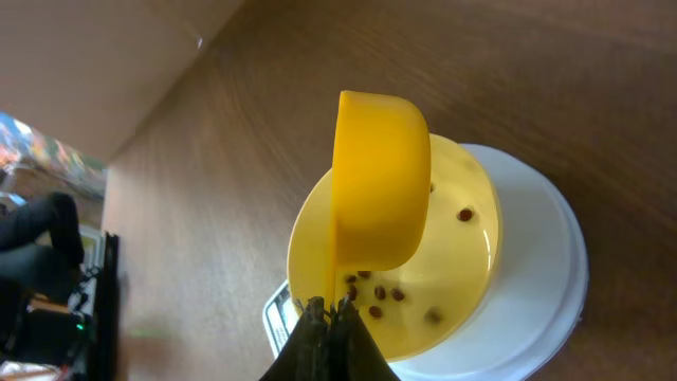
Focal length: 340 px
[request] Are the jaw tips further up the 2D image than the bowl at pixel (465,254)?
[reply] no
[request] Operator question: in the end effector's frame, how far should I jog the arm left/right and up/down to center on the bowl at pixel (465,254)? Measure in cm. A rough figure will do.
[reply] right by 7 centimetres; down by 4 centimetres
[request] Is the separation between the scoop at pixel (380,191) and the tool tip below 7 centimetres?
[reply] yes
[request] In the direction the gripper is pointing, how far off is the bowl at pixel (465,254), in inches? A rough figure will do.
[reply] approx. 3 inches
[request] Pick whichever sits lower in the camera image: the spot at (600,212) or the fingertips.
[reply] the fingertips
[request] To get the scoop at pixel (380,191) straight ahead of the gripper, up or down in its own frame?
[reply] up
